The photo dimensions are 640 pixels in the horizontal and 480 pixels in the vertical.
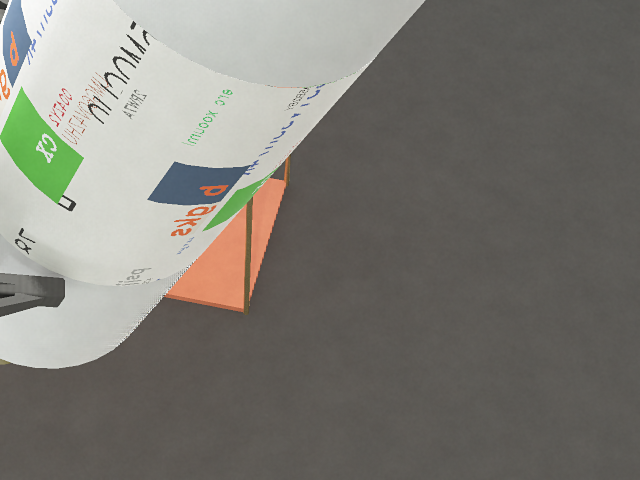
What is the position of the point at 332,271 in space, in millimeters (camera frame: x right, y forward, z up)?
(20, 1746, -51)

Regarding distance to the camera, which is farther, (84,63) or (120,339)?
(120,339)

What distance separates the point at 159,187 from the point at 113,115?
1.10 inches

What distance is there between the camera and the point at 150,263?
0.320m

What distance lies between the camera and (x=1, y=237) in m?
0.321

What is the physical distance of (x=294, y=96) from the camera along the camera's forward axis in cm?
24.7

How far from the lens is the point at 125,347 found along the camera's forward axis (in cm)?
160.9

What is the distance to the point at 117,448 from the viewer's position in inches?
58.56

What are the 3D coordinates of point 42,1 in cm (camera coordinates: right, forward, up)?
(-6.5, 25.2, 5.6)

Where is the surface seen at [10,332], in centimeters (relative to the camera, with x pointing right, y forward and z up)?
(-10.6, 36.4, -3.2)

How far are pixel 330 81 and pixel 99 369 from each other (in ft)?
4.555

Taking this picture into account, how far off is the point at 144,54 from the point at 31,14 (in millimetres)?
41

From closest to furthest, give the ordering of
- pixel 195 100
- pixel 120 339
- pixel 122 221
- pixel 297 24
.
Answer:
1. pixel 297 24
2. pixel 195 100
3. pixel 122 221
4. pixel 120 339

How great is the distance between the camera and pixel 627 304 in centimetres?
174.1

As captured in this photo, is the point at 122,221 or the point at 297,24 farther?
the point at 122,221

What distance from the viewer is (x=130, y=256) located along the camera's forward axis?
1.025 ft

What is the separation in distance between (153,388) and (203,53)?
1.373 meters

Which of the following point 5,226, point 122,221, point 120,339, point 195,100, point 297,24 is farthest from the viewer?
point 120,339

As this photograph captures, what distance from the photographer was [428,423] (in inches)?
61.14

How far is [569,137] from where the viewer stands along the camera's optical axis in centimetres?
202.5

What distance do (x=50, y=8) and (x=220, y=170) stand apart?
0.188ft

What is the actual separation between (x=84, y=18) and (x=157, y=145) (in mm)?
36
